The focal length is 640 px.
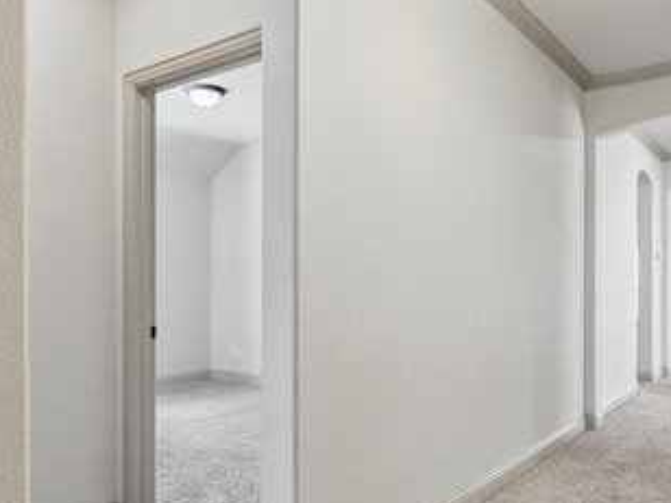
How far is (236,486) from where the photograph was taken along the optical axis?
343cm

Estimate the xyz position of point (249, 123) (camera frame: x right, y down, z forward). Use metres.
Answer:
(-0.86, -1.27, 6.48)

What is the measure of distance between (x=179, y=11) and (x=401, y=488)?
7.11ft

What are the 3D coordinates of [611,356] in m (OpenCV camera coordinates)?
(2.29, 0.88, 5.31)

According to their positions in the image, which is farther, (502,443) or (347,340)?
(502,443)

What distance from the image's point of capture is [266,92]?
2.13 meters

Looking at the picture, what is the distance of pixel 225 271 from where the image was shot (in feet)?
24.4

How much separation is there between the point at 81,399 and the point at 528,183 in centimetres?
265

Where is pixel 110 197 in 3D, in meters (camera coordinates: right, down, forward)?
(-1.00, -0.24, 2.85)

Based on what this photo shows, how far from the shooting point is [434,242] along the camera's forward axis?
2.80m

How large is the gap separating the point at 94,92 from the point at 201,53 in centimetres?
56

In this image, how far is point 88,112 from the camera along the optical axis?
280 cm

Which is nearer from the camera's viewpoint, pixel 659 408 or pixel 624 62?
pixel 624 62

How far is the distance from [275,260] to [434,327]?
99 cm

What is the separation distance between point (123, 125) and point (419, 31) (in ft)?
4.43

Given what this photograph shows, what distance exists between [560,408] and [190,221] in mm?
4689

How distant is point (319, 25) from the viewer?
216 cm

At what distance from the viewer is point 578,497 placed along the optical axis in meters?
3.22

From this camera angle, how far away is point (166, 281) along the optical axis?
7.01 metres

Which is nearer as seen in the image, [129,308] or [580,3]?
[129,308]

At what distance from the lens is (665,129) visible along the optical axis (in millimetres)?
6301

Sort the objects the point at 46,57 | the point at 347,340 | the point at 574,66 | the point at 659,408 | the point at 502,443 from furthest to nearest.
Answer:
1. the point at 659,408
2. the point at 574,66
3. the point at 502,443
4. the point at 46,57
5. the point at 347,340

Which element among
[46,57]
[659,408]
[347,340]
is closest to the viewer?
[347,340]
